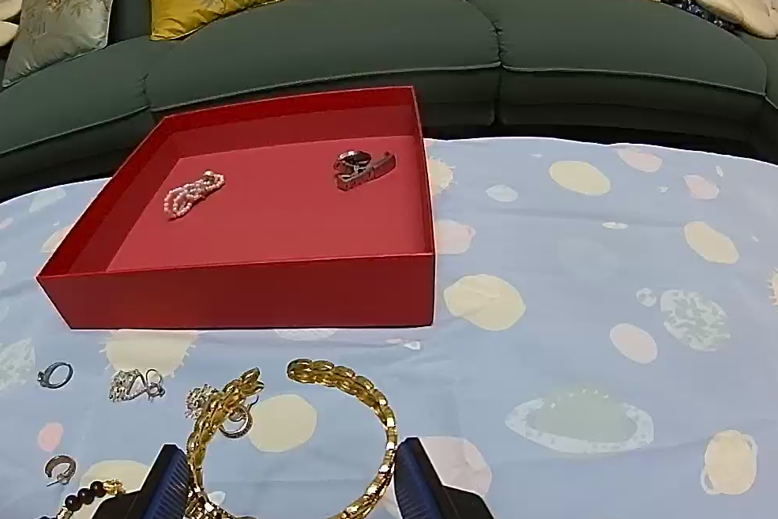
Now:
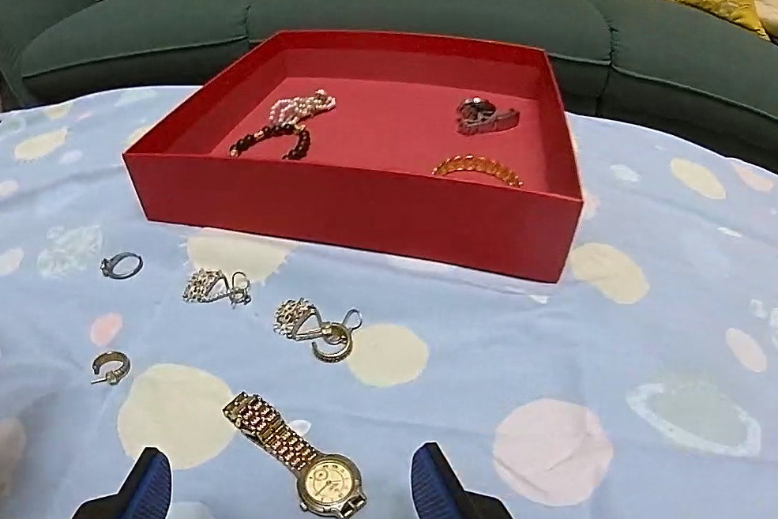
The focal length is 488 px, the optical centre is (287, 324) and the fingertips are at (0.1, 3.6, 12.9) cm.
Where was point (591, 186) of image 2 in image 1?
[466, 219]
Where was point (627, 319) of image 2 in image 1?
[503, 344]
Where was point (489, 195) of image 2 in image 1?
[351, 265]
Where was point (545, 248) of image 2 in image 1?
[413, 298]
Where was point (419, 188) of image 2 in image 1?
[292, 268]
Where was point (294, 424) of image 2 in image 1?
[211, 496]
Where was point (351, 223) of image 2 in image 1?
[240, 306]
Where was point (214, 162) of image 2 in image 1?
[112, 277]
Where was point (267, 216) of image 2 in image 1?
[169, 311]
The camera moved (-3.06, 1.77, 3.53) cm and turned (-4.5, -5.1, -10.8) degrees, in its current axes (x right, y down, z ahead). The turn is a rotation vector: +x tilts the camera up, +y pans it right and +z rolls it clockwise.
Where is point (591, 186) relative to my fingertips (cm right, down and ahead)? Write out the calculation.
Match in image 1: (466, 219)
Lens distortion: too large to triangulate
Depth by eye ≈ 25.8 cm
Right of the camera ≈ 19.4 cm
Down from the camera ≈ -8.8 cm
Offset = (right, down, depth) − fingertips = (19.4, -8.8, 25.8) − (0.1, 3.6, 12.9) = (19.3, -12.4, 12.9) cm
Between the fingers? no
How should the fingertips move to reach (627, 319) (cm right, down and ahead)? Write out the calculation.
Match in image 1: (503, 344)
Lens distortion: too large to triangulate
Depth by eye ≈ 18.8 cm
Right of the camera ≈ 16.0 cm
Down from the camera ≈ -0.2 cm
Offset = (right, down, depth) − fingertips = (16.0, -0.2, 18.8) − (0.1, 3.6, 12.9) = (15.9, -3.8, 5.9) cm
Between the fingers? no
